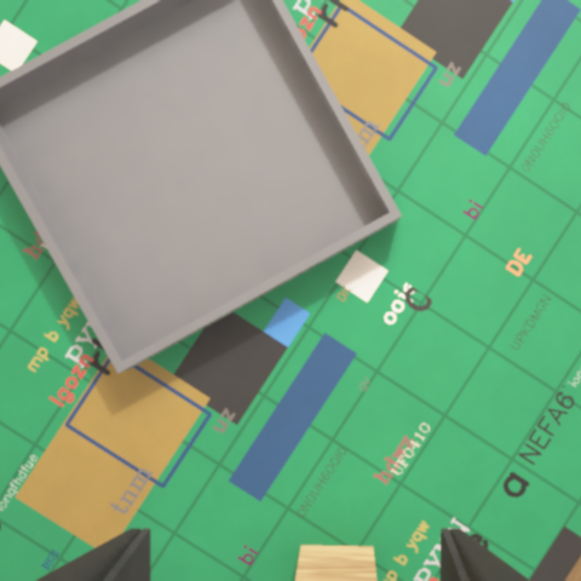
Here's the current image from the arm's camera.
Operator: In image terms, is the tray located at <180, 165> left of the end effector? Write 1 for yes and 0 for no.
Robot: 1
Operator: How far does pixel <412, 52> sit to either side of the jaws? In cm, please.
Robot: 4.3cm right.
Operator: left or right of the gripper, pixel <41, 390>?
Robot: Left, no doubt.
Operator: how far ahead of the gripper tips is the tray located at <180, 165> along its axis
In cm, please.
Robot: It's 12.1cm.
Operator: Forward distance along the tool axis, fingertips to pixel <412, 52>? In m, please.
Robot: Something like 0.125m.
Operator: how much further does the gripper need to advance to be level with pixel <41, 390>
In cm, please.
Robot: 12.2cm ahead.
